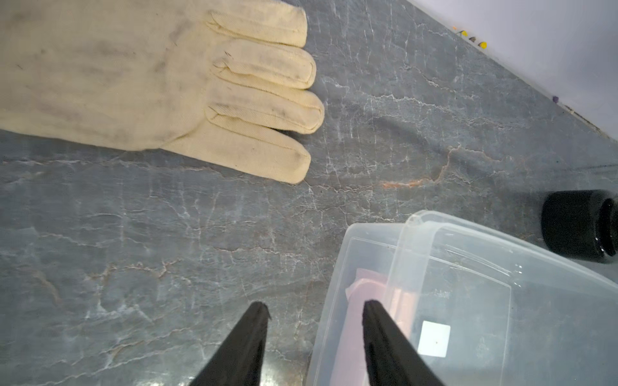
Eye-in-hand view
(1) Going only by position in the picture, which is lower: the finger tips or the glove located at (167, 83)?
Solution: the finger tips
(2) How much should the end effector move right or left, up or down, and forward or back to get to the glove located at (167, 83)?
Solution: 9.6 cm to the left, 8.3 cm up and 9.7 cm forward
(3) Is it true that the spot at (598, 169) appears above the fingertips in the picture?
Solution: yes
